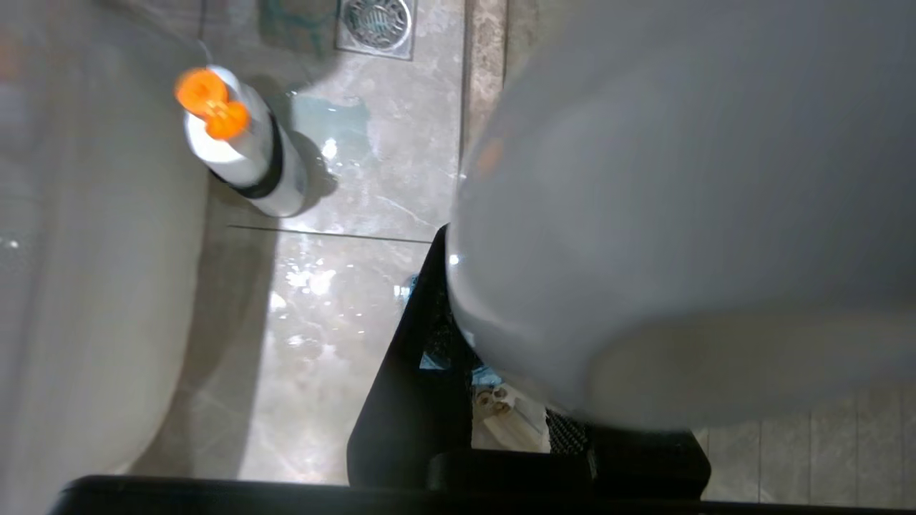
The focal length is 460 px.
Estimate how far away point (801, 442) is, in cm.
64.6
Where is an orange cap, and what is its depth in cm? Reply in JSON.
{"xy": [227, 120], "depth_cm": 30.2}
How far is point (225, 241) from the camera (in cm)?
55.8
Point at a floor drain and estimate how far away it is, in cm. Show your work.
Location: (376, 23)
Endpoints: (338, 25), (413, 30)
Apparent size = √((413 − 338)² + (30 − 25)²) = 75 px
True size ≈ 10.0 cm
Distance from the camera = focal length × true size / apparent size = 460 × 10.0 / 75 = 61.3 cm
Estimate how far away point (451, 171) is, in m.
0.614
